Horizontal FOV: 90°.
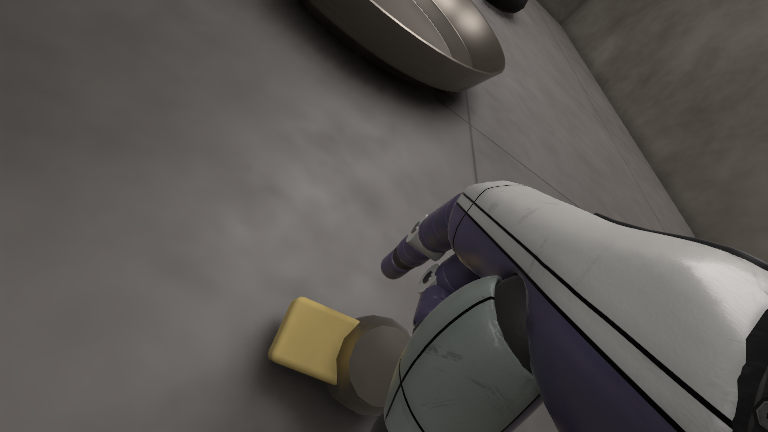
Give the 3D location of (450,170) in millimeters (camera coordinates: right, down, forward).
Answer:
(78, -53, 449)

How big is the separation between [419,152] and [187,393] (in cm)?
32.3

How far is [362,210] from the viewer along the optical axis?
0.317 metres

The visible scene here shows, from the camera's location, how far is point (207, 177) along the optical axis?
9.60 inches

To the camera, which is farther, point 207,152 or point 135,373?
point 207,152

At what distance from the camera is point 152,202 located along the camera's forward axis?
0.701 ft

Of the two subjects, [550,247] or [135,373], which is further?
[135,373]

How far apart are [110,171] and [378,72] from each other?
341 mm

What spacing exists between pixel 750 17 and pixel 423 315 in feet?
6.440

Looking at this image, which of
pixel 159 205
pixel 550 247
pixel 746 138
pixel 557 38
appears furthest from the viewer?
pixel 557 38

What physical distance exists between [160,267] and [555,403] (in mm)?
196

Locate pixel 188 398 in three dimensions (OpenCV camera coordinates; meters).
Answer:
(-0.089, 0.083, 0.174)

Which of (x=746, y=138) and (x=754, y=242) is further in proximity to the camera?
(x=746, y=138)

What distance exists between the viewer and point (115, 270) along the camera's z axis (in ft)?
0.605

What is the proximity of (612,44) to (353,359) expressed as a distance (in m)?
2.325

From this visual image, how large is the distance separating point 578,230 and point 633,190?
1127mm

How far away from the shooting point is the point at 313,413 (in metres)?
0.203

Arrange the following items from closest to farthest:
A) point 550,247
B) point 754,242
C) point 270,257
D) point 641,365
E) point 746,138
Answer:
point 641,365 → point 550,247 → point 270,257 → point 754,242 → point 746,138

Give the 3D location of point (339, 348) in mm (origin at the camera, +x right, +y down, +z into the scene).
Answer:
(-23, 69, 201)

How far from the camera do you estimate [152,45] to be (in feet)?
0.909

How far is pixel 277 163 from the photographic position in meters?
0.288

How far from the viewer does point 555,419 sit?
6.6cm

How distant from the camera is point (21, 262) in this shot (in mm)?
165
